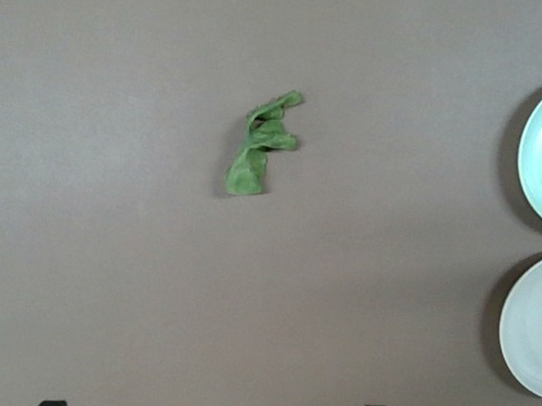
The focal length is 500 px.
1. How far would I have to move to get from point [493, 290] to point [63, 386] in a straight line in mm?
approximately 567 millimeters
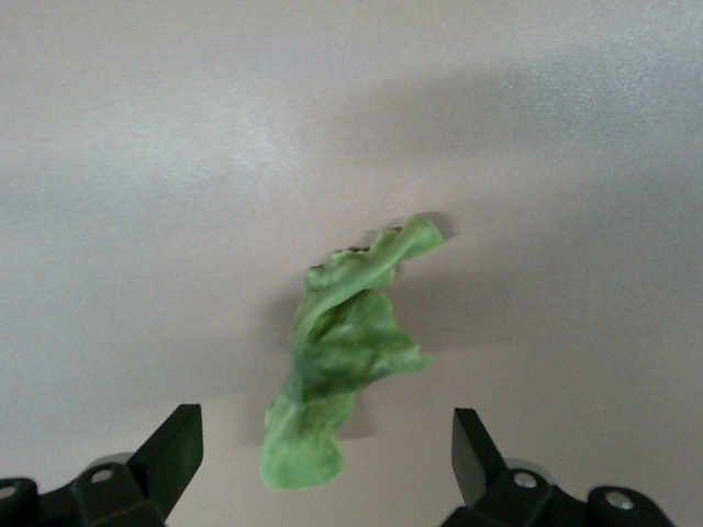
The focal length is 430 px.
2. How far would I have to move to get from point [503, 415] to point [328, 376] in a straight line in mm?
approximately 102 millimeters
